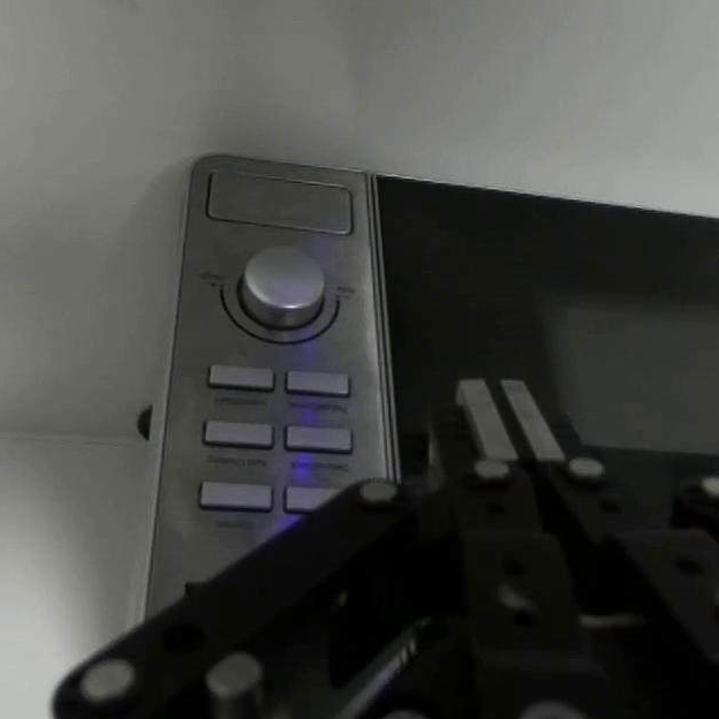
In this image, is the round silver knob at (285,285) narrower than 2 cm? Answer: No.
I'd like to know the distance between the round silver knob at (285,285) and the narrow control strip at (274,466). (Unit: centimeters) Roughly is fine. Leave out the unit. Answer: 7
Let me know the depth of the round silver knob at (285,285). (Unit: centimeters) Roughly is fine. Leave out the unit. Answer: 29
